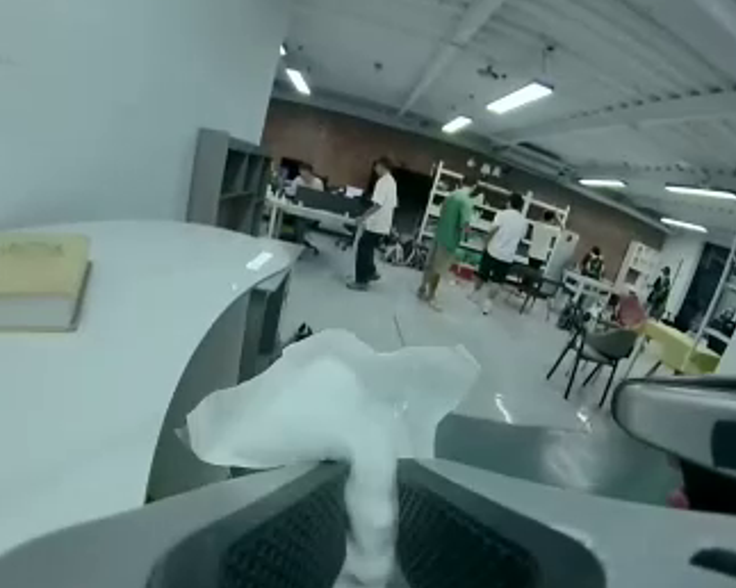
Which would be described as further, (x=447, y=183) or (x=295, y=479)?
(x=447, y=183)

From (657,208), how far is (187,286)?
20.400 feet

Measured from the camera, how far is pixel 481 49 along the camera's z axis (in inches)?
111.69

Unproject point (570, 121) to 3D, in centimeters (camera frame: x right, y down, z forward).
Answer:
(255.6, -216.8, 371.0)

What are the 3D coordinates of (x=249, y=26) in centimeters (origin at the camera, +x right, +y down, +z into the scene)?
(-56.1, -128.4, 134.7)

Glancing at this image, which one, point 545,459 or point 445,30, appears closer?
point 545,459

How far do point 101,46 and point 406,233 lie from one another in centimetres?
475.0

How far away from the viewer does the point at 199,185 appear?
51.61 inches

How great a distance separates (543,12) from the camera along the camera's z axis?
1950 millimetres

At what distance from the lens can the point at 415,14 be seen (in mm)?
2556

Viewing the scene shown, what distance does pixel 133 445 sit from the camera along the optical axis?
215 mm

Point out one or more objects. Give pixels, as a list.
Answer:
- crumpled tissue (333, 397)

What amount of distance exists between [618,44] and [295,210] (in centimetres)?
356.4

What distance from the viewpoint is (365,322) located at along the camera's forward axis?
10.414 ft

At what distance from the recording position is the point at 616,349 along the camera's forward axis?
2595mm

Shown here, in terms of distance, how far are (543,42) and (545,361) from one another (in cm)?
308.3

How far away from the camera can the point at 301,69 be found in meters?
4.34

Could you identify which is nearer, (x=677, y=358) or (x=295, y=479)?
(x=295, y=479)
